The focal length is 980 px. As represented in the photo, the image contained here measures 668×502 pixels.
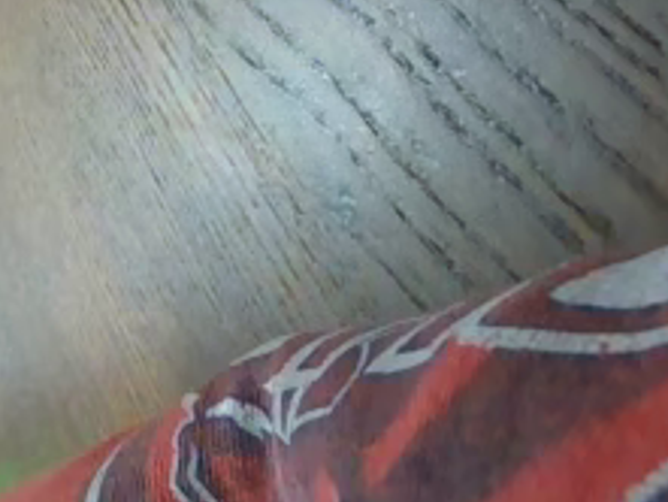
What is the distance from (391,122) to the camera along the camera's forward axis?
0.380 feet

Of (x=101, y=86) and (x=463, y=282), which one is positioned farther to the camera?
(x=101, y=86)

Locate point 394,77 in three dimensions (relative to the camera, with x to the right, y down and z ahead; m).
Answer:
(0.006, -0.020, 0.115)

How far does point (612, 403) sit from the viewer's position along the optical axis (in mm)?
84

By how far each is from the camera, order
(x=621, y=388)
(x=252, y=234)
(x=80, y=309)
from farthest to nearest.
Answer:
(x=80, y=309)
(x=252, y=234)
(x=621, y=388)

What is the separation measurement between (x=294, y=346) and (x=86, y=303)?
69 millimetres

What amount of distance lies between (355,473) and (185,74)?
2.83 inches

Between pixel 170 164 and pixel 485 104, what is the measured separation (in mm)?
63

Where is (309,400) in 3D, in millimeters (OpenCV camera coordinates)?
(-3, 16, 110)

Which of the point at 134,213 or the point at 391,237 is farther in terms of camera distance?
the point at 134,213

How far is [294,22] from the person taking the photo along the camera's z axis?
0.415 ft

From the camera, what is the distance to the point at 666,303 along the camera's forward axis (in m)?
0.084

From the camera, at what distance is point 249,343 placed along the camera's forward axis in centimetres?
14.3

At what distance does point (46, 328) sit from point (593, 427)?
0.457ft

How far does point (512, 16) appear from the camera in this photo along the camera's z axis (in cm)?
10.2

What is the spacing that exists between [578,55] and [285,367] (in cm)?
5.0

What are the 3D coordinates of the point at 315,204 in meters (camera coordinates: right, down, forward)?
(-0.003, -0.006, 0.128)

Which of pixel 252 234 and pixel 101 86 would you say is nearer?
pixel 252 234

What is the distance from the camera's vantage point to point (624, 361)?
0.276 feet

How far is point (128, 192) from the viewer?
16.5 cm

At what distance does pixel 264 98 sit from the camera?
13.3 cm

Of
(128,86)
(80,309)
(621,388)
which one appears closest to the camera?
(621,388)

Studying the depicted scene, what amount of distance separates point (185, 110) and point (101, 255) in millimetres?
41
